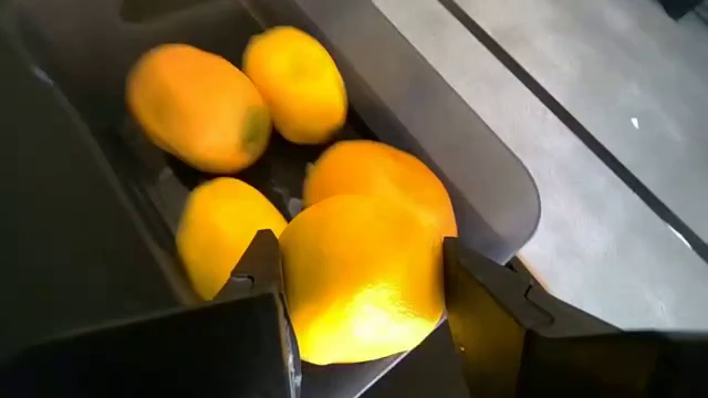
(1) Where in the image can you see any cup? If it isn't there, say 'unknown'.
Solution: unknown
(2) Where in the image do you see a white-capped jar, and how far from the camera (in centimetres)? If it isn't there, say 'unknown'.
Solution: unknown
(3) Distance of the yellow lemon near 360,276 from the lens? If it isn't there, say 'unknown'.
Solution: 8.6 centimetres
